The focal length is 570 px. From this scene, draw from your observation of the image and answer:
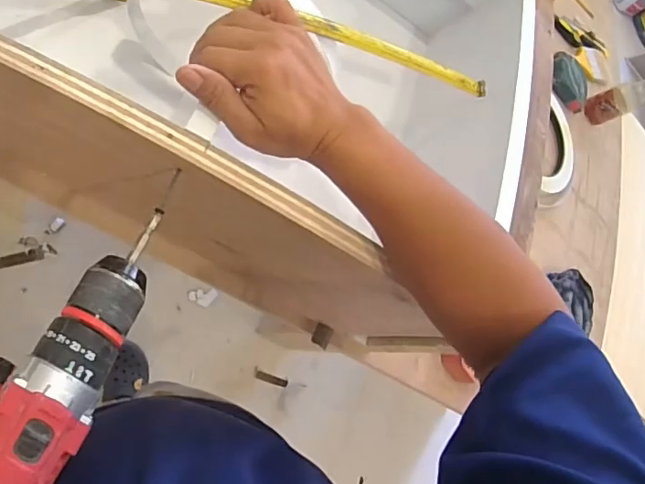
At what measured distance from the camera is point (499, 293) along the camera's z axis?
356 mm

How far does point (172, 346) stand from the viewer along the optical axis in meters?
1.360

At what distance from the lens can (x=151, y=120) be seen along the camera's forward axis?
35.6 cm

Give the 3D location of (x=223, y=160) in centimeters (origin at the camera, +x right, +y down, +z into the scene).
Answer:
(-6.7, -5.6, 37.9)

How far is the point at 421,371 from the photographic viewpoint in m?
0.716

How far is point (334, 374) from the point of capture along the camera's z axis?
144.8 cm

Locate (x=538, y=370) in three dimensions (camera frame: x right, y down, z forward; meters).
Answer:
(0.133, 0.072, 0.313)

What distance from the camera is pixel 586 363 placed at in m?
0.305

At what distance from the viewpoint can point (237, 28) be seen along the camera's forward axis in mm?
385

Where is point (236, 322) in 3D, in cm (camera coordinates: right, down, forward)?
(-21.7, 20.5, 141.5)

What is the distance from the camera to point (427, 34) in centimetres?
81.4

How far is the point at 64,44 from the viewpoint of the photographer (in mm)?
536
